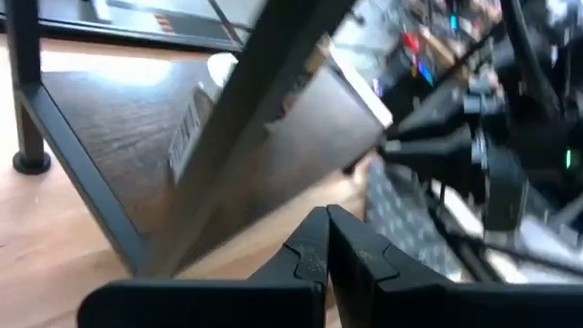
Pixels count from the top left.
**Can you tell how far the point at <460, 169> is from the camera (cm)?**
25.3

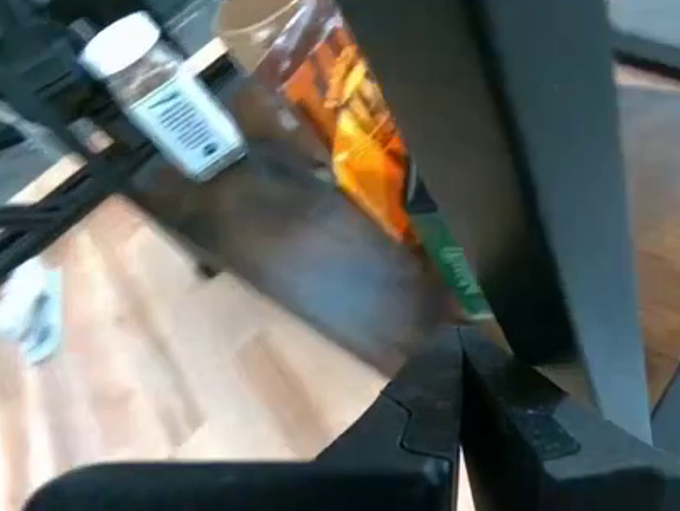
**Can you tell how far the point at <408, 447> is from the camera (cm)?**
6.0

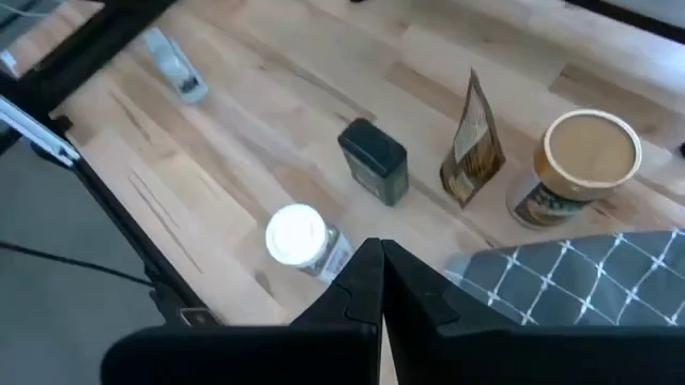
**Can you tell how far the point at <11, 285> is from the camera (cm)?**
130.9

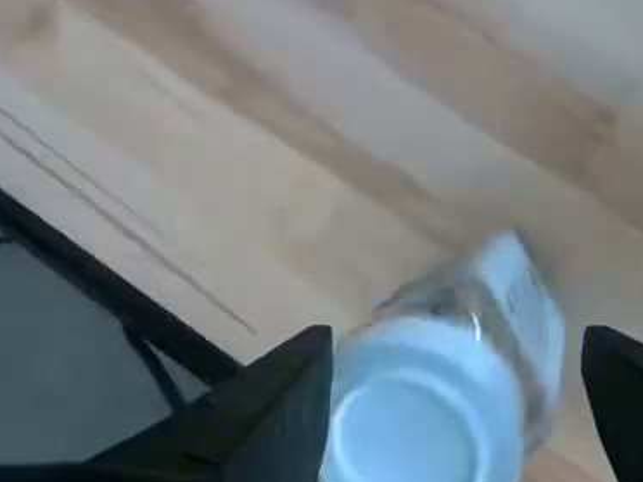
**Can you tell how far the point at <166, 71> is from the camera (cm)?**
24.0

